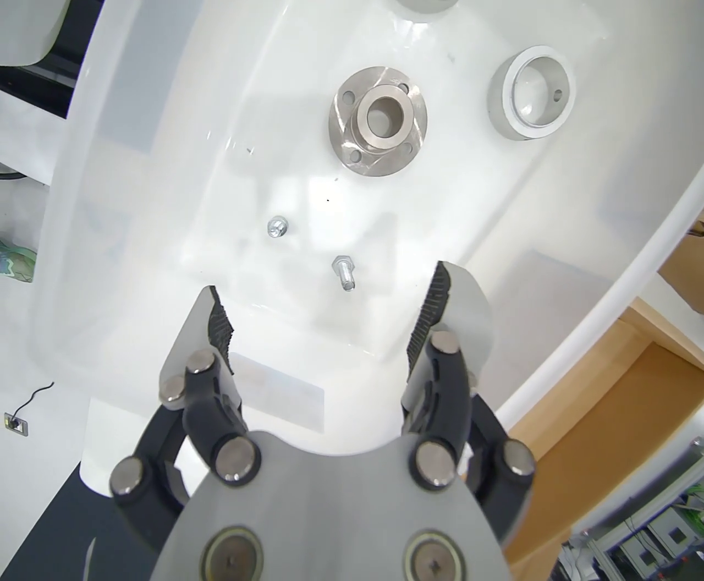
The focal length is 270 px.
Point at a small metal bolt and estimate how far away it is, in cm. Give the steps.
Location: (343, 265)
Edges: (338, 256), (354, 287)
Size in pixels = sqrt((354 - 338)^2 + (287 - 256)^2) = 35 px
True size ≈ 2.4 cm
Distance = focal length * true size / size in pixels = 270 * 2.4 / 35 = 18.5 cm
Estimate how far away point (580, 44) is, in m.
0.138
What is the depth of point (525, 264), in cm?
18.8
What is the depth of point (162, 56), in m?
0.132
